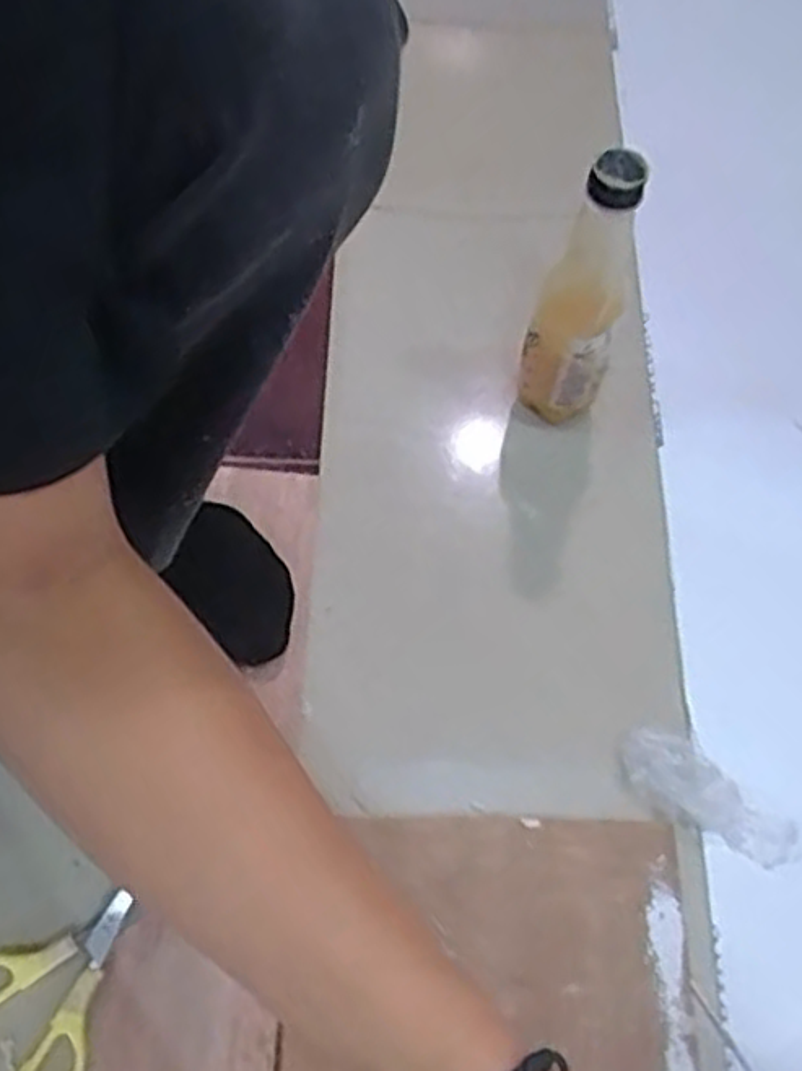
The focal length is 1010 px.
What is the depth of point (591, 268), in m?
0.581
